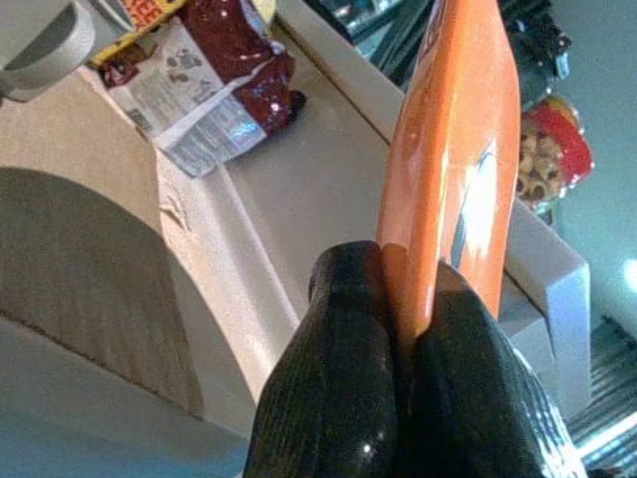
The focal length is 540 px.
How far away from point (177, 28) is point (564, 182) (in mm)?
466

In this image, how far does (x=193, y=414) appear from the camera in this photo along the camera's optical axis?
0.286m

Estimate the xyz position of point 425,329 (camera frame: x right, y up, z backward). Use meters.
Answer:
(0.014, -0.012, -0.068)

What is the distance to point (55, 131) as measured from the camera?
335 mm

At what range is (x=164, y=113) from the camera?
1.718 ft

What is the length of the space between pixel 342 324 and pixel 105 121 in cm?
43.6

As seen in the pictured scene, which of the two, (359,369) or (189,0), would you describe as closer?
(359,369)

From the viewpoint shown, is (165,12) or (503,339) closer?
(503,339)

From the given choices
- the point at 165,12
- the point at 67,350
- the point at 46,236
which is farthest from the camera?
the point at 165,12

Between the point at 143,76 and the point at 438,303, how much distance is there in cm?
49.9

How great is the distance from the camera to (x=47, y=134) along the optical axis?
323 millimetres

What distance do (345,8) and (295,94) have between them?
317 millimetres

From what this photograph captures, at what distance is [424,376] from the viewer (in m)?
0.064

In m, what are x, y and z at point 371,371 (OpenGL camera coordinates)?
(0.006, -0.015, -0.061)

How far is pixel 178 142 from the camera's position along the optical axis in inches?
21.78

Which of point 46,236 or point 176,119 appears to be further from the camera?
point 176,119

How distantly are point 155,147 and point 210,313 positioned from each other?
8.51 inches

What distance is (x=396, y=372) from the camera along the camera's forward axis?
68 mm

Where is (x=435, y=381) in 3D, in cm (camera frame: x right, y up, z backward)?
(1.4, -1.7, -6.2)

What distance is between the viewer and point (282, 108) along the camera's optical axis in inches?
23.10

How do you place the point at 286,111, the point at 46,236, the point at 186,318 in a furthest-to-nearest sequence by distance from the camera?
the point at 286,111 → the point at 186,318 → the point at 46,236

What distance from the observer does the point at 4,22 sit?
27.1 centimetres

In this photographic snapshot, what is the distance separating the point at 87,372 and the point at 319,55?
50.8 centimetres
